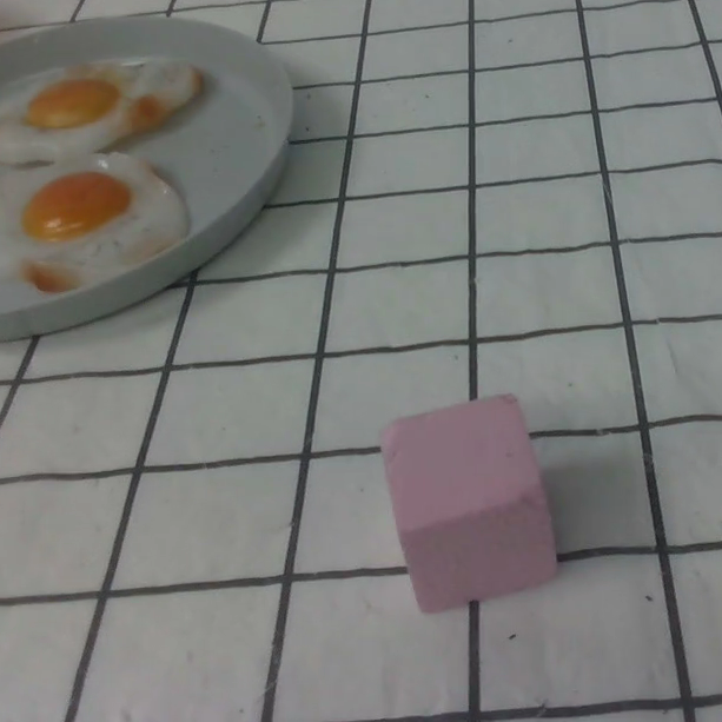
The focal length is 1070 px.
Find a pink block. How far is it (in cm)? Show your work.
Location: (457, 452)
Edges: (445, 409), (492, 596)
Size in pixels = √((492 - 445)² + (596 - 409)²) = 193 px
True size ≈ 4.7 cm
Distance = focal length · true size / size in pixels = 1070 · 4.7 / 193 = 26.1 cm
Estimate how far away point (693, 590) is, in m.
0.259
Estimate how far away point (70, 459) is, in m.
0.312
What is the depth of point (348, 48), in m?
0.467
